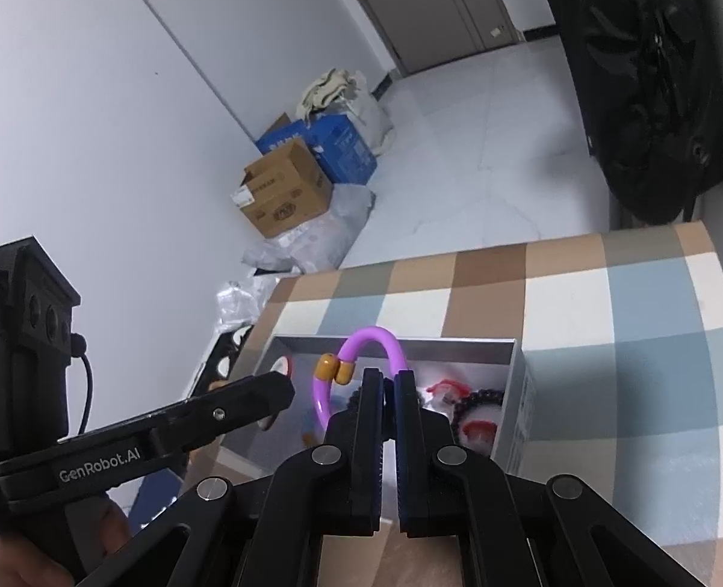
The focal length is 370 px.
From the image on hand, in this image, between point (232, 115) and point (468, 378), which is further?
point (232, 115)

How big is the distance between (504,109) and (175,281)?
1.38 metres

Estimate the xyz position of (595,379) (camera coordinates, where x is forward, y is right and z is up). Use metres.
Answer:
(0.186, 0.138, -0.053)

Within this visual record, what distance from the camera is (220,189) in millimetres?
1187

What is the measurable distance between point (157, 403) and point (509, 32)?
8.453 feet

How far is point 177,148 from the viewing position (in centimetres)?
104.5

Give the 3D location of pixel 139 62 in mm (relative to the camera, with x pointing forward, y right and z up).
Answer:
(884, -752, 749)

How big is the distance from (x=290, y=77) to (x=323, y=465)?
177.7 cm

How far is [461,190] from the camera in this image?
1100 millimetres

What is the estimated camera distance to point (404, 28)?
1.96 metres

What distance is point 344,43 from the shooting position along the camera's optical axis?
73.09 inches

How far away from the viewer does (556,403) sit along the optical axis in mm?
192

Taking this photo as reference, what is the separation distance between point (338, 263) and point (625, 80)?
3.192 ft

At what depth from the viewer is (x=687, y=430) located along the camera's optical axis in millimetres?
131

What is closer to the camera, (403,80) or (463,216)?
(463,216)

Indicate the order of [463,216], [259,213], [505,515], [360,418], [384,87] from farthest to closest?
[384,87]
[259,213]
[463,216]
[360,418]
[505,515]

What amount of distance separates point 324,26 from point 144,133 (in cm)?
134.3

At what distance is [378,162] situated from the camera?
1514 millimetres

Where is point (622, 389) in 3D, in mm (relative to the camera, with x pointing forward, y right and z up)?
(172, 150, -57)

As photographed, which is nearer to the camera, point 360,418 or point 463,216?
point 360,418

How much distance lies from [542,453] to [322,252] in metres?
0.98

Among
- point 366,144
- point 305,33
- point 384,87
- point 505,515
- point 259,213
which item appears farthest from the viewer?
point 384,87

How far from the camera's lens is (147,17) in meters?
0.87
